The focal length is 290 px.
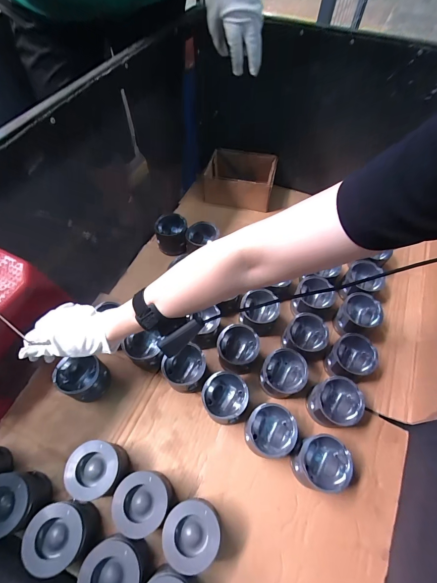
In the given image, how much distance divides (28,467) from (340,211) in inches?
25.87

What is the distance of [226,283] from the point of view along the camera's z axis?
34.9 centimetres

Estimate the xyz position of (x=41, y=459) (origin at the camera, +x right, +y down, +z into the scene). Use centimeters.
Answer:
(-33.0, 31.3, 52.2)

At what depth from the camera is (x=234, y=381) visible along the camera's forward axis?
56.8 cm

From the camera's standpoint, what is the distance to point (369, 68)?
1.998 ft

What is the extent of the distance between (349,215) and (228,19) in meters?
0.469

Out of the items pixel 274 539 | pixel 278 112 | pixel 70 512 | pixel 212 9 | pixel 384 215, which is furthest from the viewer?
pixel 278 112

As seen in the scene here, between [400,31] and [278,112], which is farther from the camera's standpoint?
[400,31]

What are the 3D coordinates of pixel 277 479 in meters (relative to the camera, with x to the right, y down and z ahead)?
(0.106, 0.340, 0.505)

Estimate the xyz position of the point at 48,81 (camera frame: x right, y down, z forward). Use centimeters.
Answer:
(-37.7, -46.4, 64.9)

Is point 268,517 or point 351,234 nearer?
point 351,234

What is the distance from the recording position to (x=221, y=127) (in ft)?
2.993

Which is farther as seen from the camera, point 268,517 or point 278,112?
point 278,112

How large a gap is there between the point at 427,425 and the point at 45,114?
798mm

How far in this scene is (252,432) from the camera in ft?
1.615

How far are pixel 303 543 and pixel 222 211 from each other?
2.578 ft

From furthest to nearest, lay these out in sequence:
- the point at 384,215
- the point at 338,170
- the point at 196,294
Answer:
1. the point at 338,170
2. the point at 196,294
3. the point at 384,215

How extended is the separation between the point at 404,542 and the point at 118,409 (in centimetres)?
53.4

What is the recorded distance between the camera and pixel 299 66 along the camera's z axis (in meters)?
0.705

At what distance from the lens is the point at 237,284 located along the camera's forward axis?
35.1cm

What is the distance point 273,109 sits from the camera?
0.884 metres

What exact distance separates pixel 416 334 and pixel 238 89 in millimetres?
749

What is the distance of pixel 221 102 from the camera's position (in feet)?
2.632
